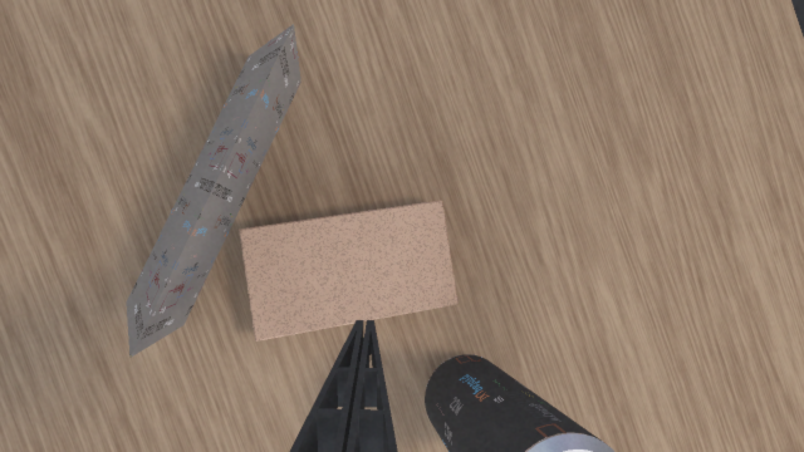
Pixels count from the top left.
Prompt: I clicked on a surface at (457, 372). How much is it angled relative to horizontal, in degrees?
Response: 90 deg

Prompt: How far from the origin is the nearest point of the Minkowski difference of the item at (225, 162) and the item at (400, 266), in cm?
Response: 0.8cm

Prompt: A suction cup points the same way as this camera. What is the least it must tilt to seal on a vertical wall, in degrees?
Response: 80 deg

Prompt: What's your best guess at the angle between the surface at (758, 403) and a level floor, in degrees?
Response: 0 deg

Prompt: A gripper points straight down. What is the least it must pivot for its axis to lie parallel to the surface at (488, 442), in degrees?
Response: 0 deg

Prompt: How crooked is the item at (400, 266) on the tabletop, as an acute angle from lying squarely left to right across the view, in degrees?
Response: 9 deg

